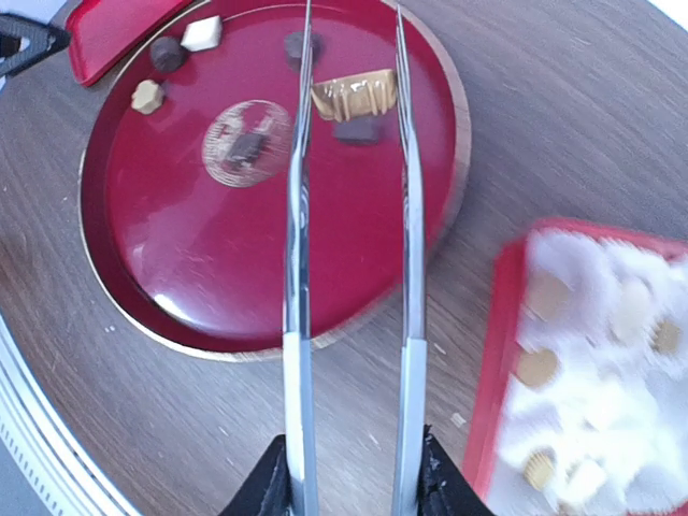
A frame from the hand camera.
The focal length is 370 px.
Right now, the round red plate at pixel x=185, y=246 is 205 mm from the gripper tips.
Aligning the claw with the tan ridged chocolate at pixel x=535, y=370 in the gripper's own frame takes 109 mm right and 52 mm down.
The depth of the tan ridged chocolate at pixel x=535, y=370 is 190 mm.
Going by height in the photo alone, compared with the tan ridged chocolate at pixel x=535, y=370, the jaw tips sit lower.
